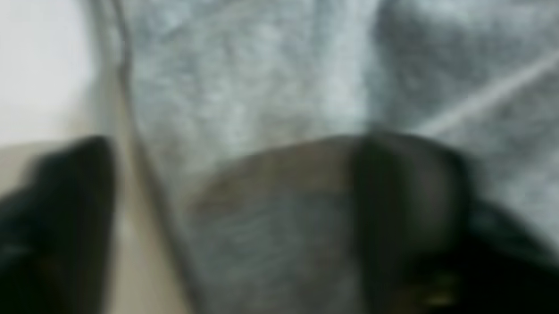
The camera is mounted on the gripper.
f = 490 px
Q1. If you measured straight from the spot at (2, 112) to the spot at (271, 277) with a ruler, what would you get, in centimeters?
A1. I get 8.1 cm.

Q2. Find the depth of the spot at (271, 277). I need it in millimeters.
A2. I'd say 110 mm.

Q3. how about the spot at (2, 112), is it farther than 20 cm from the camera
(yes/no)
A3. No

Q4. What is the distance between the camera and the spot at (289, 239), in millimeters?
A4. 110 mm from the camera.

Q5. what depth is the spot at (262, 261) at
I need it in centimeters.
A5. It's about 11.0 cm away.

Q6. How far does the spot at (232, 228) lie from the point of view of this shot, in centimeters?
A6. Somewhere near 10.9 cm.

